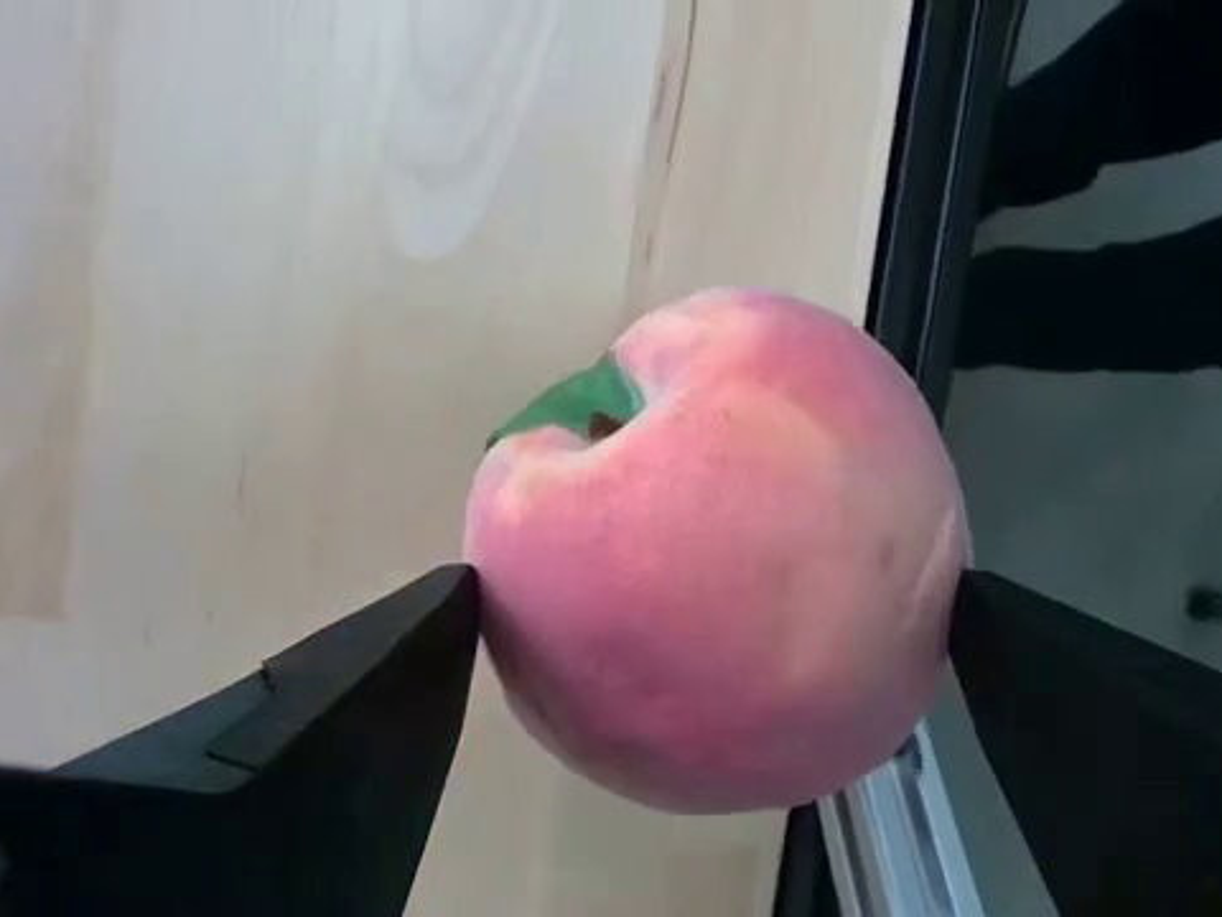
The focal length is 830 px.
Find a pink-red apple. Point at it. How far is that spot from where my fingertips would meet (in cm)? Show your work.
Where the fingertips would meet: pixel (731, 609), depth ≈ 11.0 cm
Pink-red apple: pixel (714, 546), depth ≈ 9.0 cm
Ahead = object depth − fingertip depth = 9.0 − 11.0 = -2.0 cm
Right of the fingertips ≈ -0.4 cm
Down from the fingertips ≈ -1.0 cm
Straight-line distance = √(ahead² + right² + down²) = √((-2.0)² + (-0.4)² + (-1.0)²) = 2.3 cm
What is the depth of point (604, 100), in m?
0.15
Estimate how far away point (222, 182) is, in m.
0.14
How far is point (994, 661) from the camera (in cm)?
9.3
